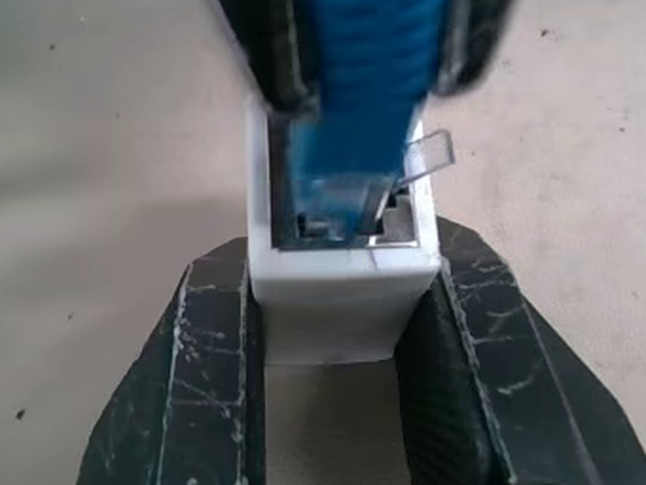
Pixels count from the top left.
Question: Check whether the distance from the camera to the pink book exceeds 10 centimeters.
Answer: I can't see the pink book here.

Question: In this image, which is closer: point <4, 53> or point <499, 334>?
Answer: Point <499, 334>.

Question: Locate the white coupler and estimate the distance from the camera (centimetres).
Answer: <341, 287>, 7.6 centimeters

